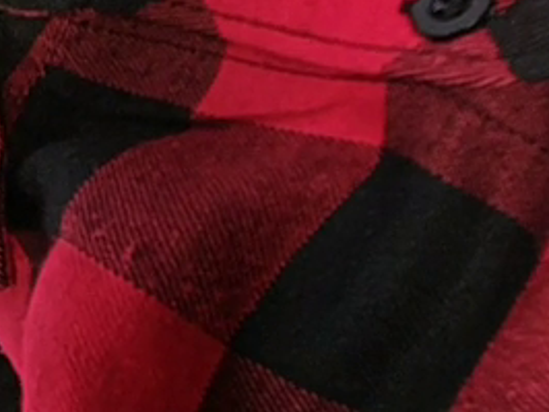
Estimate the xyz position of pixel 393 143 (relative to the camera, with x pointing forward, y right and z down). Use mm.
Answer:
(104, 17, -9)

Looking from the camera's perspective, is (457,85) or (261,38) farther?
(261,38)

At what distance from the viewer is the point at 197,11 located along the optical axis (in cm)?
12.5

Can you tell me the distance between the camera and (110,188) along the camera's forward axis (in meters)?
0.110

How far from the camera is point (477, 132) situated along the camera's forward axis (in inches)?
3.70

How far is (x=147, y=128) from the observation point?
0.409 ft

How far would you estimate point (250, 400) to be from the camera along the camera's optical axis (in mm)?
105

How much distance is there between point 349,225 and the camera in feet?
0.341

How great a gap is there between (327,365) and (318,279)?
0.013 m

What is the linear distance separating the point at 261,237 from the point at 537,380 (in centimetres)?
4.5

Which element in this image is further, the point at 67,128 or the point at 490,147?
the point at 67,128

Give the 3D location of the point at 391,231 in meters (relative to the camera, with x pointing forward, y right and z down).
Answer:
(0.101, 0.017, 0.004)

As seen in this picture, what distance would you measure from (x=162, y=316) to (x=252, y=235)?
0.018 metres

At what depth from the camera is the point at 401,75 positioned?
10.1cm

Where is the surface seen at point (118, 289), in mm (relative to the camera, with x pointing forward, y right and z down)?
(101, -23, 12)

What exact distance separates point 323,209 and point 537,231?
32 mm

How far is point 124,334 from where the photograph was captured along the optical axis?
0.327 feet

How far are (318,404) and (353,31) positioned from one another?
5.7 centimetres

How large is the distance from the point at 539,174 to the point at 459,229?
0.014 m

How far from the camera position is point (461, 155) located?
96 mm

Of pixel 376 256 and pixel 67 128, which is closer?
pixel 376 256
